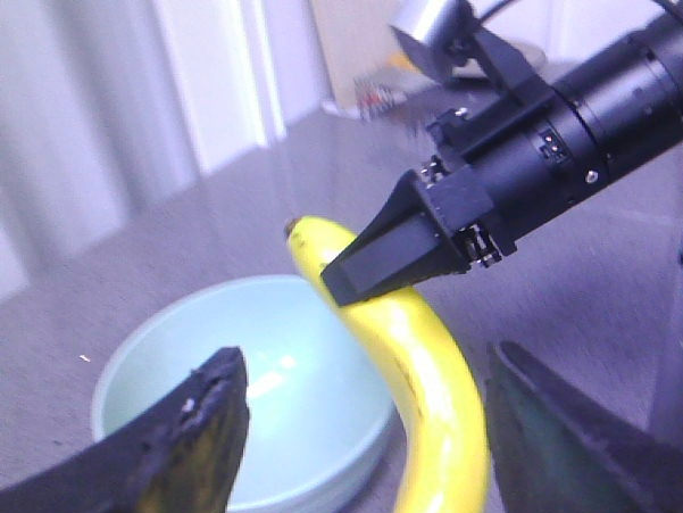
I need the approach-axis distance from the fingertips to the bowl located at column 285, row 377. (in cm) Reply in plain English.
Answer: Along the gripper's pointing direction, the bowl located at column 285, row 377 lies ahead of the fingertips by 29.5 cm.
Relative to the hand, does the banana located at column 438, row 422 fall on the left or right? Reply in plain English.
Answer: Horizontally, the banana located at column 438, row 422 is offset from the gripper to the right.
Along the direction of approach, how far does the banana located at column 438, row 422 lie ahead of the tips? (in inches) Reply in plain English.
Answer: To be level with the banana located at column 438, row 422, the gripper must still advance 3.7 in.
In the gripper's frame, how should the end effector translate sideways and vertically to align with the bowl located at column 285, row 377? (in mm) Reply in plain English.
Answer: The sideways and vertical offset from the gripper's axis to the bowl located at column 285, row 377 is 60 mm left and 184 mm down.
